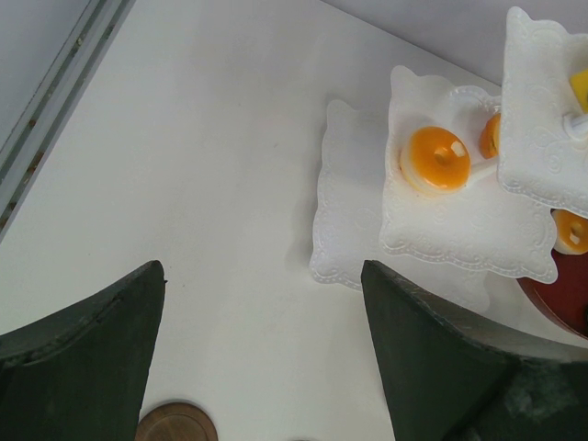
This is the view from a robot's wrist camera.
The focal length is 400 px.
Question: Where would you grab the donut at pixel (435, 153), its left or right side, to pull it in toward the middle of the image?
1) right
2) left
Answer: 2

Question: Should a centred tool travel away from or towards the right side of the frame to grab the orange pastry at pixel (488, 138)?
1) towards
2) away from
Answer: 1

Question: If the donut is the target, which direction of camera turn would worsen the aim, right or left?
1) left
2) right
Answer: 1

